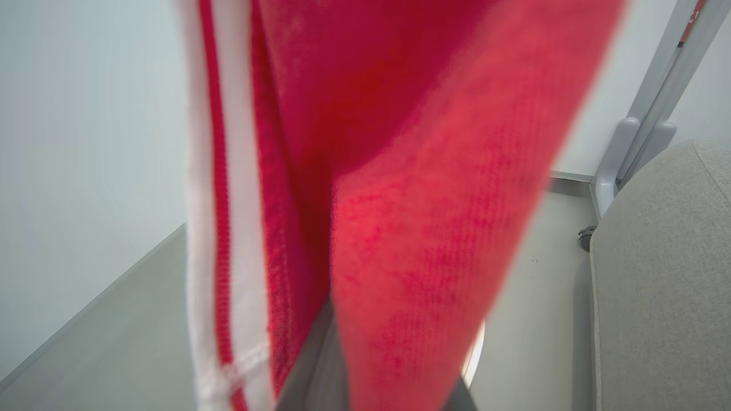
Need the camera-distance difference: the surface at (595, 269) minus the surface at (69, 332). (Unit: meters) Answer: -0.103 meters
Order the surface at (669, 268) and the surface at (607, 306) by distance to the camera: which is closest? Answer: The surface at (669, 268)
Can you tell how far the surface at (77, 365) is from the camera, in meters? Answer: 0.477 meters
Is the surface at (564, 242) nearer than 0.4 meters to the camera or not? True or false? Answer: False
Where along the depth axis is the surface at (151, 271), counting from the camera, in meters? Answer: 0.622 meters
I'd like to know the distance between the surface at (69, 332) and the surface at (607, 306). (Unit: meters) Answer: 0.942 meters
